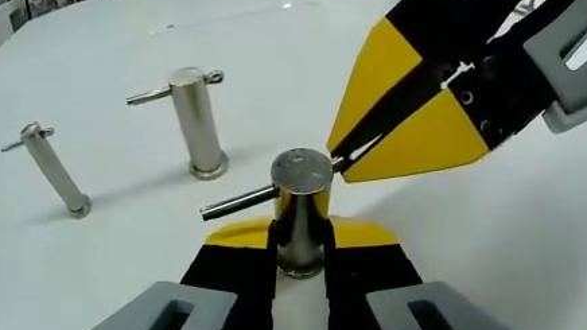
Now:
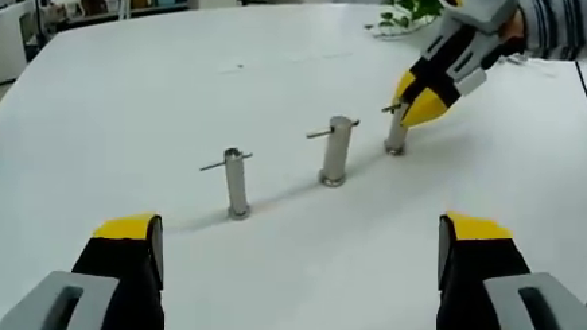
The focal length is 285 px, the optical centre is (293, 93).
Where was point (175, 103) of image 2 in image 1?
[85, 76]
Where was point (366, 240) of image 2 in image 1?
hidden
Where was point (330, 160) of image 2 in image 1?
[191, 140]
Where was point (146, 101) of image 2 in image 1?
[61, 78]
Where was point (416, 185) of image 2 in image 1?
hidden
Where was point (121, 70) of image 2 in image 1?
[58, 49]
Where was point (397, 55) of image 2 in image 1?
[371, 3]
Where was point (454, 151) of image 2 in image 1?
hidden
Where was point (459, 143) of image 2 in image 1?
hidden
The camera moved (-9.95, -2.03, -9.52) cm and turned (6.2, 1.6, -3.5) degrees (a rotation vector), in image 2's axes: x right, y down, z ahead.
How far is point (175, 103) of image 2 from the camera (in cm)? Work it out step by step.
Match in image 1: (85, 76)
Lens distortion: too large to triangulate
Estimated depth ≈ 37.2 cm
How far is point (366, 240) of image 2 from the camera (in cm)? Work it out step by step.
Match in image 1: hidden, so can't triangulate
Estimated depth ≈ 19.8 cm
